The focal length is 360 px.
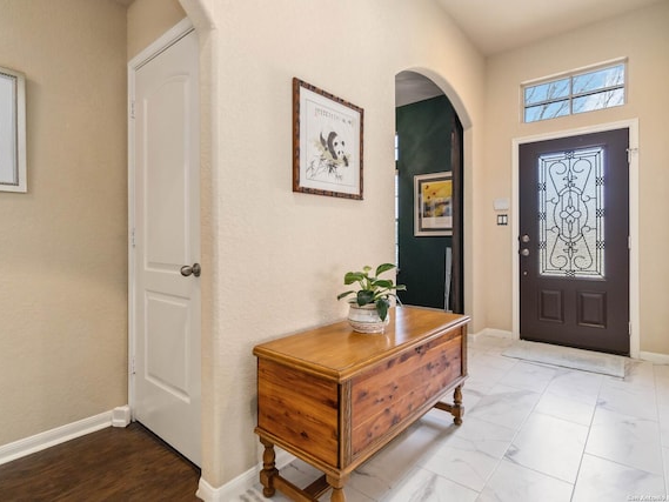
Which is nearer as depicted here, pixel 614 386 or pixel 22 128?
pixel 22 128

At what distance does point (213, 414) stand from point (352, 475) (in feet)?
2.34

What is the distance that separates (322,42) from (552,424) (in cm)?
256

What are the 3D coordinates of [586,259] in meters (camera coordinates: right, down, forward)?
(2.44, 0.08, 3.41)

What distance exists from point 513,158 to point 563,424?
8.90 ft

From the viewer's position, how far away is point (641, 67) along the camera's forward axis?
314cm

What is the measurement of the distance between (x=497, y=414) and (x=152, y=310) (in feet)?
7.20

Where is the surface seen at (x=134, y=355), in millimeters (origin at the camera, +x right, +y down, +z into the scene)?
(-1220, 642, 2292)

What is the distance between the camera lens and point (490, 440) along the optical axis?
1.97m

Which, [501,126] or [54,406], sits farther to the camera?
[501,126]

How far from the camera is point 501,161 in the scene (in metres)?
3.90

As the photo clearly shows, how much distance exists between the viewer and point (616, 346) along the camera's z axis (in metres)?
3.28

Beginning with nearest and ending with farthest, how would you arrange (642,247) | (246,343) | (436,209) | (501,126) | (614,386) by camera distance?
(246,343) < (614,386) < (642,247) < (501,126) < (436,209)

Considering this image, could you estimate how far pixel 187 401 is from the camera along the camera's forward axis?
73.9 inches

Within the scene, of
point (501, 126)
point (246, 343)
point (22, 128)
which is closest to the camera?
point (246, 343)

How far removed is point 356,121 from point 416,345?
1340 mm

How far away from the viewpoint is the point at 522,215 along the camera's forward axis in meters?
3.75

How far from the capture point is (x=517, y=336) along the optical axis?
3.83 meters

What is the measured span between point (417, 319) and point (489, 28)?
122 inches

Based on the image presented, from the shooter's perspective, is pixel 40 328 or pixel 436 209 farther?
pixel 436 209

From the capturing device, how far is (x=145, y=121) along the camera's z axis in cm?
218

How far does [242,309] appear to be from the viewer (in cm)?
163

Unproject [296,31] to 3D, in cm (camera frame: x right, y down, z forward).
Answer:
(-19, -111, 185)
